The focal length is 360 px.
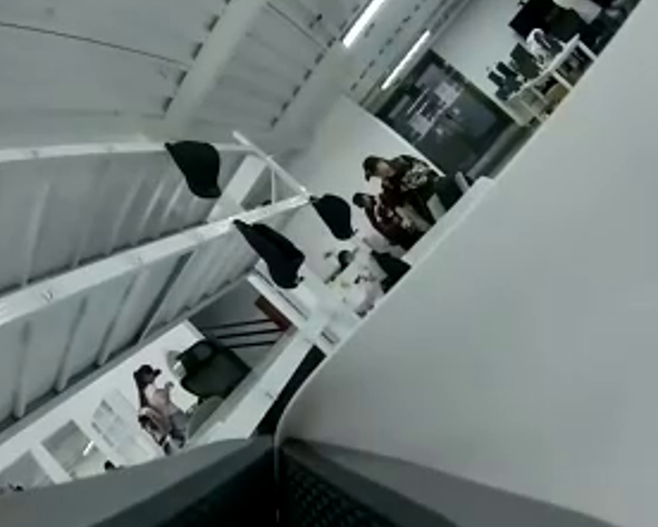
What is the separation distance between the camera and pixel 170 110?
92.14 inches

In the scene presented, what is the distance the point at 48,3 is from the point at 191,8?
2.967 ft

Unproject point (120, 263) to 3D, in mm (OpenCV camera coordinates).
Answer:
(-443, -1, 690)

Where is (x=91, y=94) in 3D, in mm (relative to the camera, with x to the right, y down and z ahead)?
(-1334, -988, 1690)

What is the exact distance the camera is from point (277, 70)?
10.028ft

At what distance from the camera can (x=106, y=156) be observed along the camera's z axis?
3.084 ft

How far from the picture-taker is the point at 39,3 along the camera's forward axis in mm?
1070

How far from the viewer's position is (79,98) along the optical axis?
164.2 cm

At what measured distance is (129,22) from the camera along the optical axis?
5.102 ft

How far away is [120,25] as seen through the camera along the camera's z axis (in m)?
1.517

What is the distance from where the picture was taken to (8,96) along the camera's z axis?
125.0 centimetres

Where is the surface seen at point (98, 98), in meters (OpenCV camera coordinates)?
(-1.328, -0.985, 1.755)

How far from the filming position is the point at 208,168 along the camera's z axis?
3.778 ft
